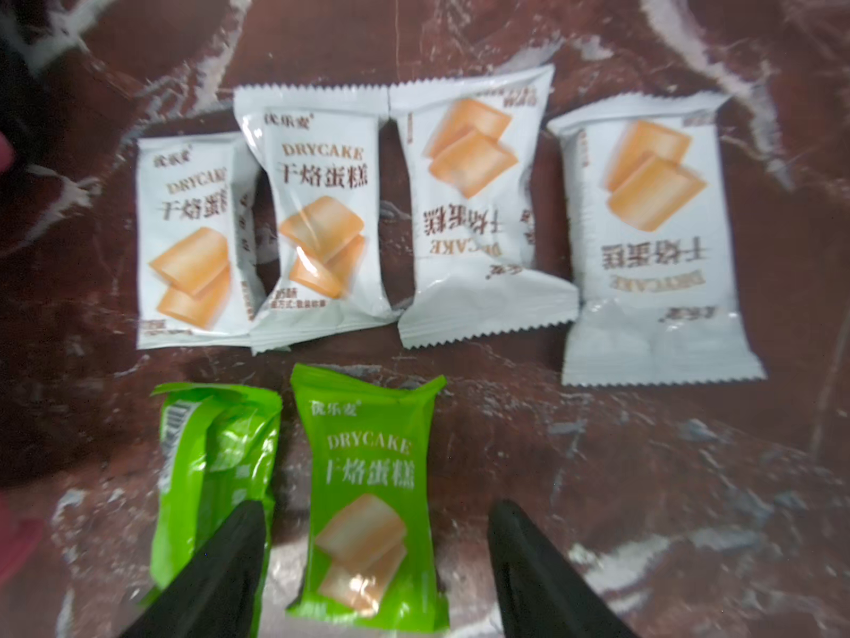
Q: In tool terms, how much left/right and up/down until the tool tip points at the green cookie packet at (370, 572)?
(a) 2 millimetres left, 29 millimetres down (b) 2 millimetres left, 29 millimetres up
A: a
